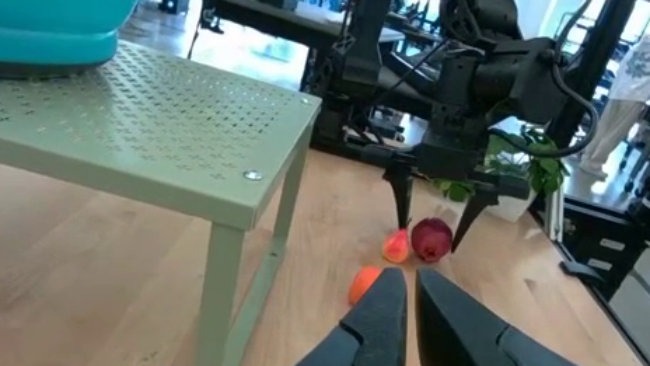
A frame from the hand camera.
The spot at pixel (151, 124) sits 245 millimeters from the camera.
In this photo, of the spot at pixel (109, 204) and the spot at pixel (150, 96), the more distant one is the spot at pixel (109, 204).
The image puts the spot at pixel (25, 344) at a depth of 287 millimeters.
From the camera's viewpoint, the farther of the spot at pixel (493, 108) and the spot at pixel (416, 97) is the spot at pixel (416, 97).
The spot at pixel (14, 23) lies at roughly 237 millimeters from the camera.
Going straight from the spot at pixel (14, 23) to the spot at pixel (109, 204) covers 240 millimeters.
The segment joining the spot at pixel (25, 344) and the spot at pixel (150, 96) has a length of 170 millimeters.
